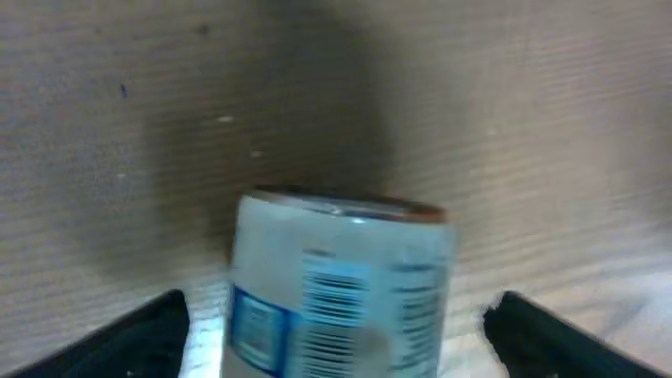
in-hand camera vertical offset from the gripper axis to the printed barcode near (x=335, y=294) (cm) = up: 1.7
